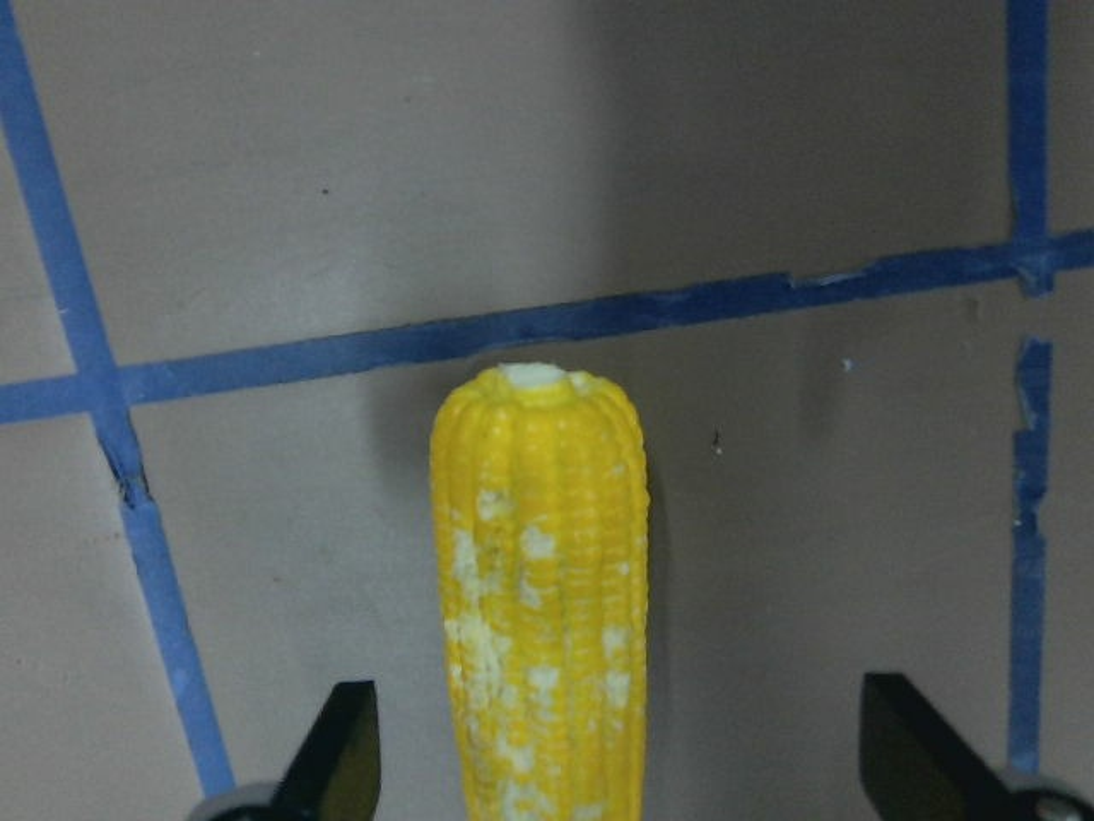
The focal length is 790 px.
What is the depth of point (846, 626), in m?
0.225
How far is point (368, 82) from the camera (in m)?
0.182
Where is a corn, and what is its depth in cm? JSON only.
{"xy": [541, 500], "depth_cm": 16.3}
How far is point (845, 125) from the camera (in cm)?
18.9
